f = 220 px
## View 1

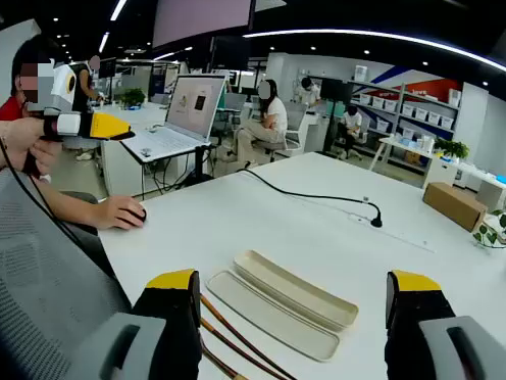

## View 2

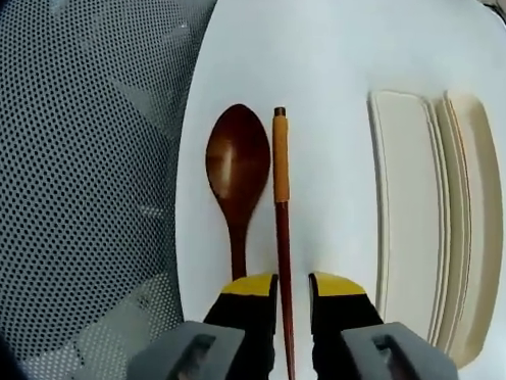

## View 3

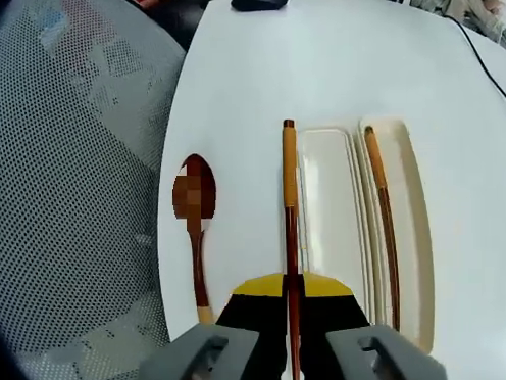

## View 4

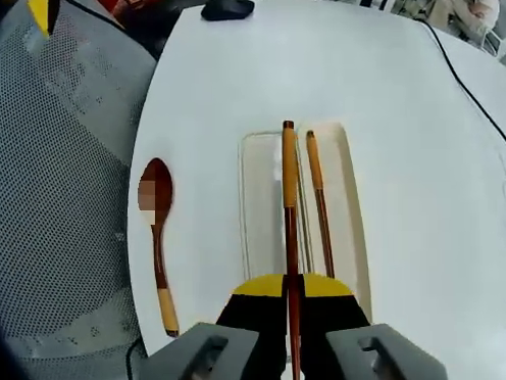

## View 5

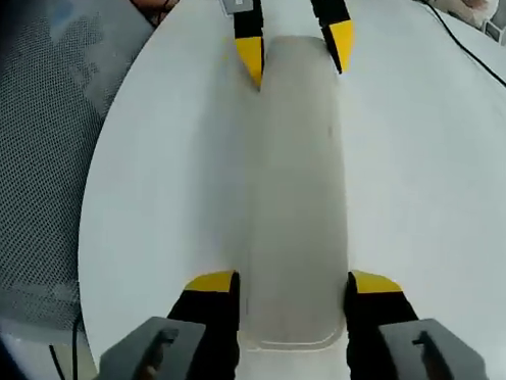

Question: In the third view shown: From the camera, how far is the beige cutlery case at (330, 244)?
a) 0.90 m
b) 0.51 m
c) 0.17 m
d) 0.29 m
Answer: c)

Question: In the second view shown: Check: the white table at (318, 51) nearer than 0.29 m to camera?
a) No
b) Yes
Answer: b)

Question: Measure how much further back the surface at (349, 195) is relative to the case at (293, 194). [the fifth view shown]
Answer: 0.03 m.

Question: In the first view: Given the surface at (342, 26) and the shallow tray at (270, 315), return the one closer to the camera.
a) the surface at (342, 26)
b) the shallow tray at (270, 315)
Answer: b)

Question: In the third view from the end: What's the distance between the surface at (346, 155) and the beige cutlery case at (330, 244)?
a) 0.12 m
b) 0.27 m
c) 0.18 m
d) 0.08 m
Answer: d)

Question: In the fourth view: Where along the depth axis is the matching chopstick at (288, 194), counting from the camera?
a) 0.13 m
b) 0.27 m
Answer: a)

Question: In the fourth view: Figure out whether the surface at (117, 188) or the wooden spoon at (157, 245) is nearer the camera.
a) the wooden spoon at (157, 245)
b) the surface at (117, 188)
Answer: a)

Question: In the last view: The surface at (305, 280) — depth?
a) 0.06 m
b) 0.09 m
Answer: b)

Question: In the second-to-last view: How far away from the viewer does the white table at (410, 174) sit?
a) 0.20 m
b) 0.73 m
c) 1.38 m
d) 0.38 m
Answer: a)

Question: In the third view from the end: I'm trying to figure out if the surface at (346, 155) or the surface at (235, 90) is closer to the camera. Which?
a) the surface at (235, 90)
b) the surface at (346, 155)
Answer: b)

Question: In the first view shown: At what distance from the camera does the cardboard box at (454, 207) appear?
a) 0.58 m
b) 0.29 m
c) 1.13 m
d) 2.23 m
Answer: a)

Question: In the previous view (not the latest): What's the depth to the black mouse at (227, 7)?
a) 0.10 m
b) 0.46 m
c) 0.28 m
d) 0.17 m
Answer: c)

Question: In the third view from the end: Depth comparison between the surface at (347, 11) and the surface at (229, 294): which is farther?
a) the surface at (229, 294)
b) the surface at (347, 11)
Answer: b)

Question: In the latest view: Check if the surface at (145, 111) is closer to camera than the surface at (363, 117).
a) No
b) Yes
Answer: a)

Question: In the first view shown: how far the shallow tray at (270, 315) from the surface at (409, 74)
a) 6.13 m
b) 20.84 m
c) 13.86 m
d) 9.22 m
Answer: a)

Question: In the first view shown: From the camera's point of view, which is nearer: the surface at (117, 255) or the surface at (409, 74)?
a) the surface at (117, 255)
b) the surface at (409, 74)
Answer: a)

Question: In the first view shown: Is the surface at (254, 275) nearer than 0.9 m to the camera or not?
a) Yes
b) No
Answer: a)

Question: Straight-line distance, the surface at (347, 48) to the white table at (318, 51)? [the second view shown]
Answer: 0.03 m.

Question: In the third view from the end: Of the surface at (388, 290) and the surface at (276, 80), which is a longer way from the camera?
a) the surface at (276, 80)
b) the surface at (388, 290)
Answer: a)

